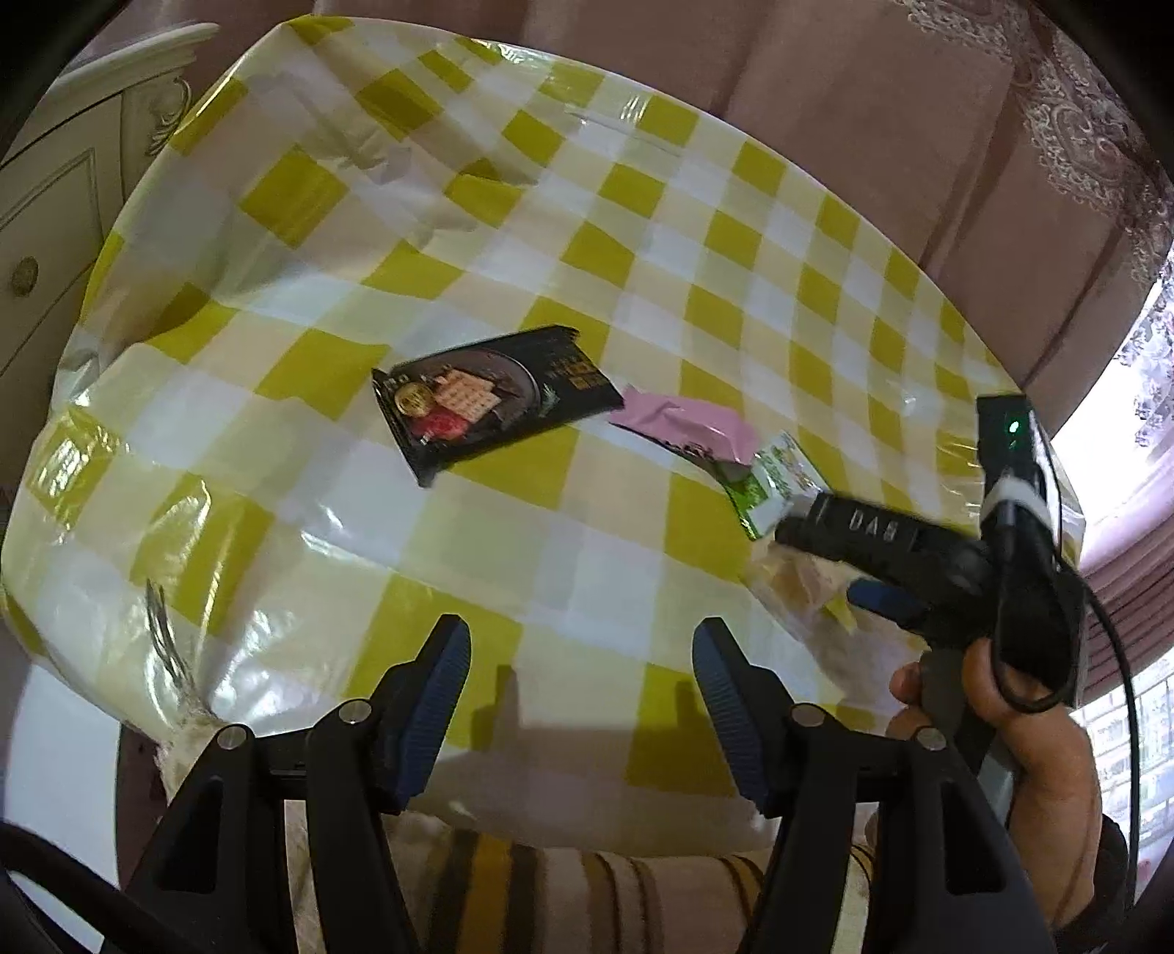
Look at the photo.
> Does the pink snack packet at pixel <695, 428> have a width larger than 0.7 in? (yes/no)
Yes
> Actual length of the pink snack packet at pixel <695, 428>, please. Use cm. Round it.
8 cm
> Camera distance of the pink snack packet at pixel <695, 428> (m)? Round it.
0.25 m
